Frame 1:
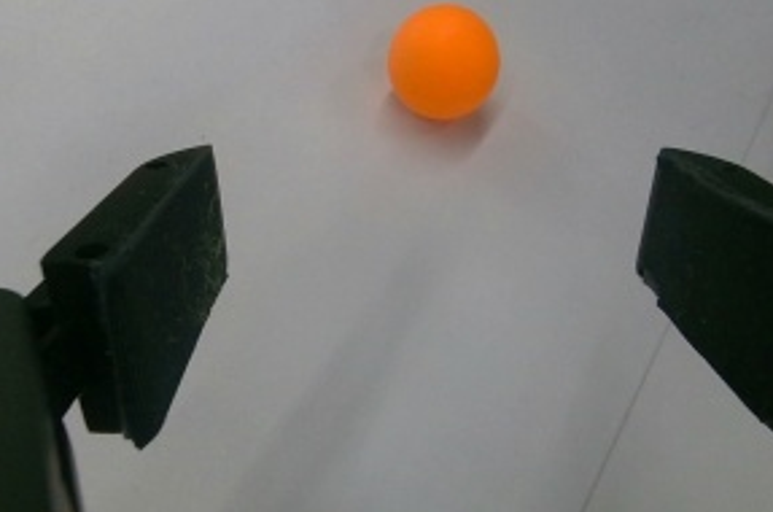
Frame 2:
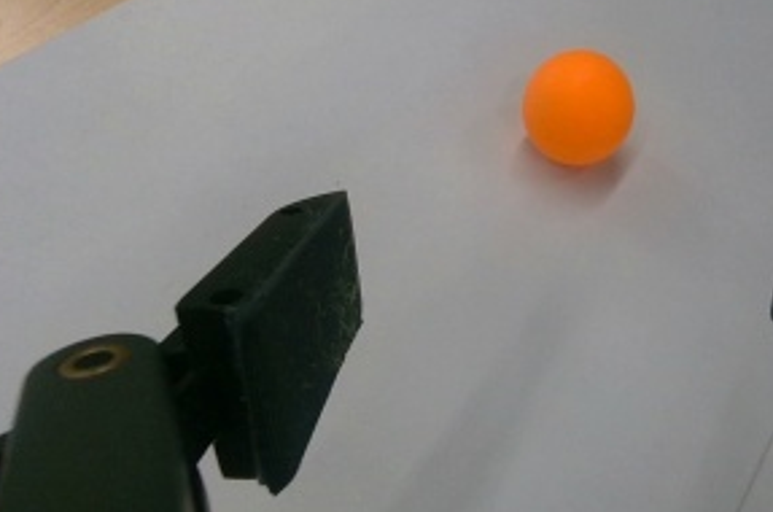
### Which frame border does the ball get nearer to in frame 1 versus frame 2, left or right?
left

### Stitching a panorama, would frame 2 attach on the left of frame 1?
yes

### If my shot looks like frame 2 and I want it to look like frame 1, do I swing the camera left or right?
right

